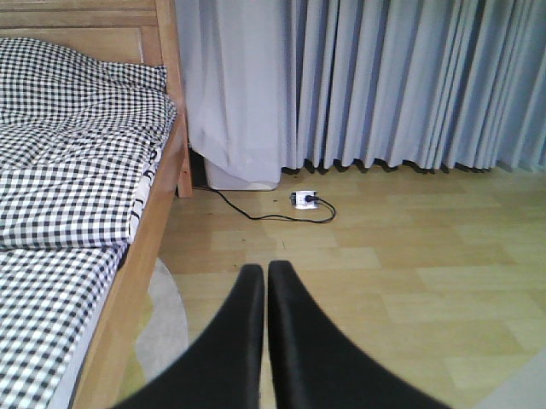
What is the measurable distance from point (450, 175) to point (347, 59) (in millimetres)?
810

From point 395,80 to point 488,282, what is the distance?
0.963 m

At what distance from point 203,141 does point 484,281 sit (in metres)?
1.186

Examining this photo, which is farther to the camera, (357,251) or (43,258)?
(357,251)

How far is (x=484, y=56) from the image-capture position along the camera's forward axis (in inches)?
74.34

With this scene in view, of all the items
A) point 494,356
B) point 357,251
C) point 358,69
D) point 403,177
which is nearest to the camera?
point 494,356

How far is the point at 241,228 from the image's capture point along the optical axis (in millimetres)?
1731

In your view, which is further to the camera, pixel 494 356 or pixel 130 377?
pixel 494 356

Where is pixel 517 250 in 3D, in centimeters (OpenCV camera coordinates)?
(96.2, 24.3, 162.8)

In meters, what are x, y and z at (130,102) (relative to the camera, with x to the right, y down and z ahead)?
(-0.454, -0.286, 1.436)

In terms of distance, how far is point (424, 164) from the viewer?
2.112 m

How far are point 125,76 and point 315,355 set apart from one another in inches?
65.24

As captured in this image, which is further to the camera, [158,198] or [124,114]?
[124,114]

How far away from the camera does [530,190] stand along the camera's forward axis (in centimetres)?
202.1

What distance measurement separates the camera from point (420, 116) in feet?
6.694

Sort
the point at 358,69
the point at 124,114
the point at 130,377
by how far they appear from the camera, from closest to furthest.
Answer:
the point at 130,377
the point at 124,114
the point at 358,69

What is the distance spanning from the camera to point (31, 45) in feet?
4.816

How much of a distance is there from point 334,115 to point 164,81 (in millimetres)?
792

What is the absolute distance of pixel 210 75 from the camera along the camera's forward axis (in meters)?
1.753

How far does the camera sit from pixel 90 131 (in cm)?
115.3

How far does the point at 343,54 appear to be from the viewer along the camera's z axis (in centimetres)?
183.9

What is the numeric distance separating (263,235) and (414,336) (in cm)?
66.6

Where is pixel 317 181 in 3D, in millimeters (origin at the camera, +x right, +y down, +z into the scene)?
(263, -25, 2081)
